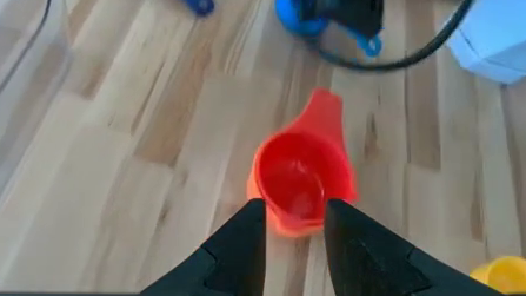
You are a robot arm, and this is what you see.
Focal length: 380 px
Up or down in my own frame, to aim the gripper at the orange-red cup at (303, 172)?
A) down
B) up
A) down
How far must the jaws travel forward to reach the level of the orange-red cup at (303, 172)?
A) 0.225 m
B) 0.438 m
A) 0.225 m
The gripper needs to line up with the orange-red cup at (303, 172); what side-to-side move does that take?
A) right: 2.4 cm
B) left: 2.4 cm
A) right: 2.4 cm
